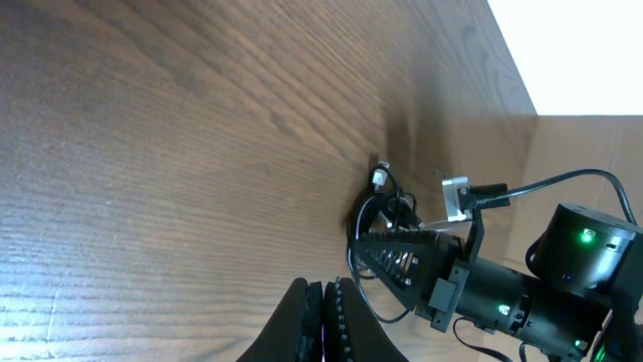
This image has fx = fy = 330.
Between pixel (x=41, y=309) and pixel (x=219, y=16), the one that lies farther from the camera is pixel (x=219, y=16).
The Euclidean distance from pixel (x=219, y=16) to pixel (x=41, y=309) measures 8.2 in.
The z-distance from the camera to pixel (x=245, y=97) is 9.8 in.
